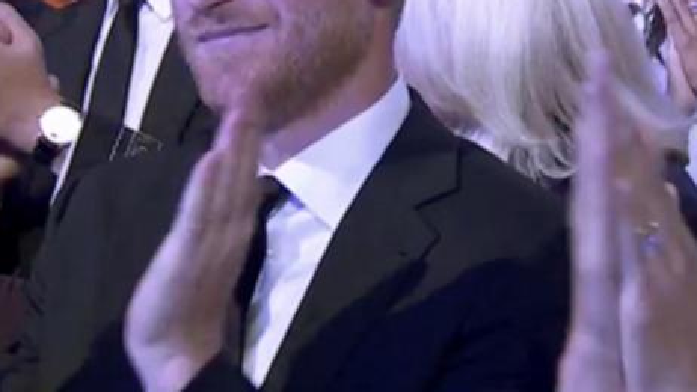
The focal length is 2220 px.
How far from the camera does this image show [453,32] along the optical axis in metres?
2.62

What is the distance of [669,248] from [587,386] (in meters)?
0.16

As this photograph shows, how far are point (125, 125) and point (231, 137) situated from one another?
4.12ft

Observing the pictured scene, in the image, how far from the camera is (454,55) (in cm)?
262

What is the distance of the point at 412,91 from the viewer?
7.20 feet

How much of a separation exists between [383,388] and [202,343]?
0.19m

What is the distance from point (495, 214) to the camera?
6.70 feet

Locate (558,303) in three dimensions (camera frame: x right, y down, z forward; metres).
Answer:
(0.19, 0.10, 2.01)

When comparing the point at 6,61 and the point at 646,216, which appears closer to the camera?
the point at 646,216

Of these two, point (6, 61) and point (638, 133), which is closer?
point (638, 133)

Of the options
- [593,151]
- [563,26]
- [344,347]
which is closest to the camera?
[593,151]

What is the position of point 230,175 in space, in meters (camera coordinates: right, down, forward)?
(-0.09, -0.02, 1.79)

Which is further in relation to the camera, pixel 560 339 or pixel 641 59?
pixel 641 59

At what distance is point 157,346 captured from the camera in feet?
6.05

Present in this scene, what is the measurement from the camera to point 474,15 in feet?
8.61

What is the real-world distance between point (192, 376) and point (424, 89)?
899 mm

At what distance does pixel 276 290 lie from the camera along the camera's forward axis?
2056 millimetres

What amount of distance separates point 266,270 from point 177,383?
254mm

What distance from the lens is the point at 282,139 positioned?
2096 mm

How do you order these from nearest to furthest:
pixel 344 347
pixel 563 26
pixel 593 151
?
pixel 593 151, pixel 344 347, pixel 563 26

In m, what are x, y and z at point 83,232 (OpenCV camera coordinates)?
(-0.26, 0.04, 2.19)

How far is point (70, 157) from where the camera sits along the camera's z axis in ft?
9.58

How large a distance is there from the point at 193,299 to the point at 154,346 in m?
0.06
